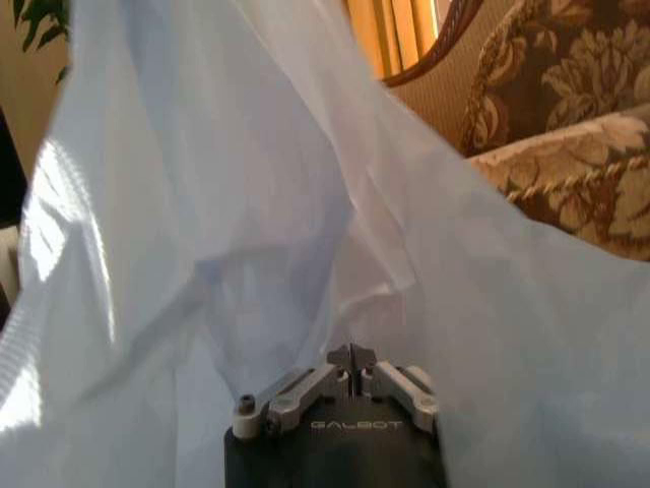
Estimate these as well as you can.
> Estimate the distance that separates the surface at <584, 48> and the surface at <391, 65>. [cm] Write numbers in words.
one hundred nine centimetres
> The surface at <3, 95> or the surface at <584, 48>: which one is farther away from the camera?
the surface at <3, 95>
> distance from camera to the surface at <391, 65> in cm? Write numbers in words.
one hundred eighty-seven centimetres
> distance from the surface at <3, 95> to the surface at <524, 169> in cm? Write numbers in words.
two hundred forty-six centimetres
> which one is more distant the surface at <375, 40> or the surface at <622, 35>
the surface at <375, 40>
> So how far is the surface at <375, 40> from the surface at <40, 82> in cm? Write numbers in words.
one hundred ninety-six centimetres
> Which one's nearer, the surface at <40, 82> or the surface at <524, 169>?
the surface at <524, 169>
